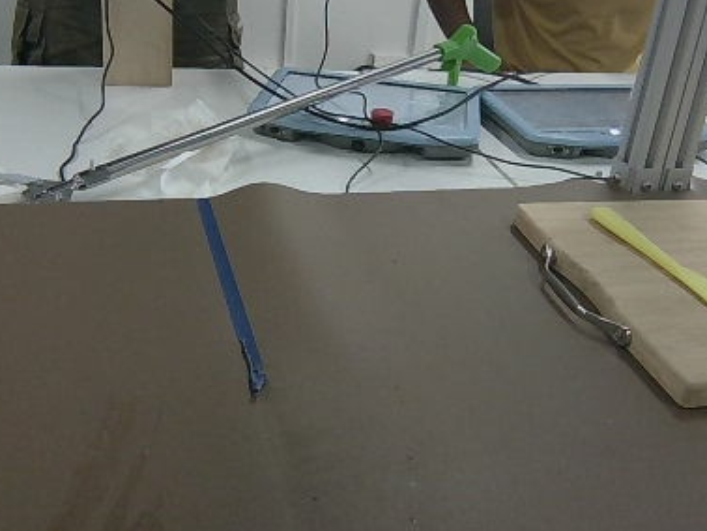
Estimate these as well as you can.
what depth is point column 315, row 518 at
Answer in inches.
approx. 16 in

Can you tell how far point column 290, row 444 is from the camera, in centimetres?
approx. 44 cm

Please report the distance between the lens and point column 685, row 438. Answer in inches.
approx. 19 in

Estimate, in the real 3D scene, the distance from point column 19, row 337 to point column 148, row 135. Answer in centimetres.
approx. 58 cm

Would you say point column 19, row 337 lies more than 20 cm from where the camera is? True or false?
true

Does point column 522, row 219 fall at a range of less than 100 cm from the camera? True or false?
true

